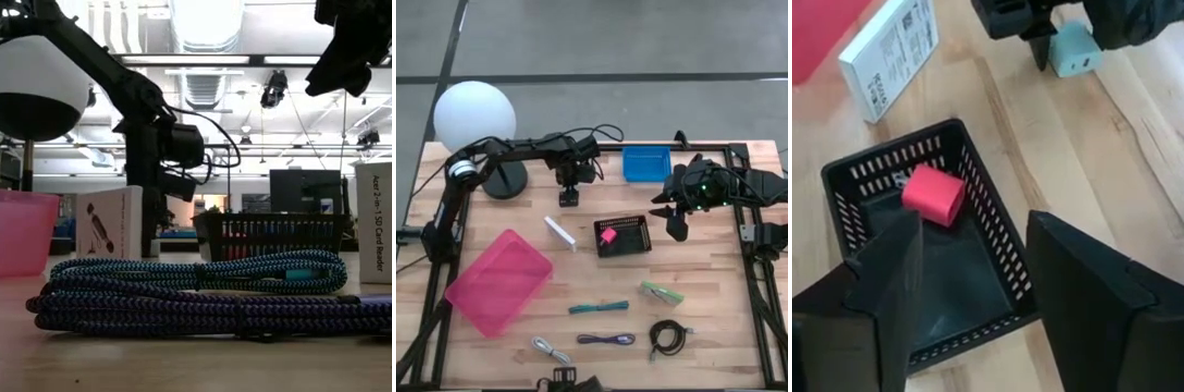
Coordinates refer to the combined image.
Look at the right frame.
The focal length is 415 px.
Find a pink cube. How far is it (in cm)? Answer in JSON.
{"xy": [934, 194], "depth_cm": 31.7}
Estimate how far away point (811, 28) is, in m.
0.40
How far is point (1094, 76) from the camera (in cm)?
39.9
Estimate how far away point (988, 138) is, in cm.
37.7
